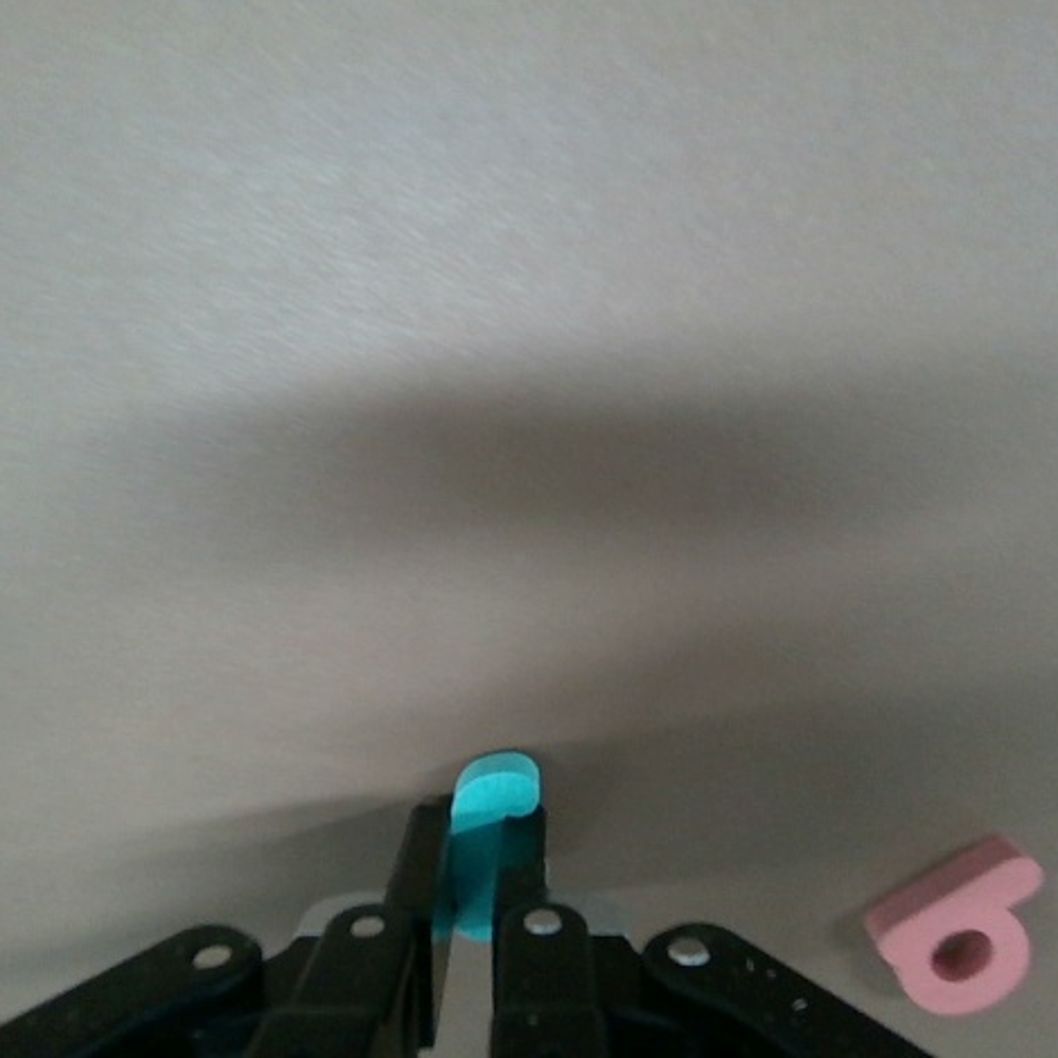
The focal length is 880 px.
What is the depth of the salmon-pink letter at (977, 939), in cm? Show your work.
Physical size ≈ 2.8 cm
Edge pixels: (935, 869), (1010, 993)
Size in the image = √((1010 − 935)² + (993 − 869)²) = 145 px
Distance = focal length × physical size / size in the image = 880 × 2.8 / 145 = 17.0 cm
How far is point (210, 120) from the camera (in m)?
0.136
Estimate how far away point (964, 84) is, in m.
0.137
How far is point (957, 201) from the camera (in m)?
0.141
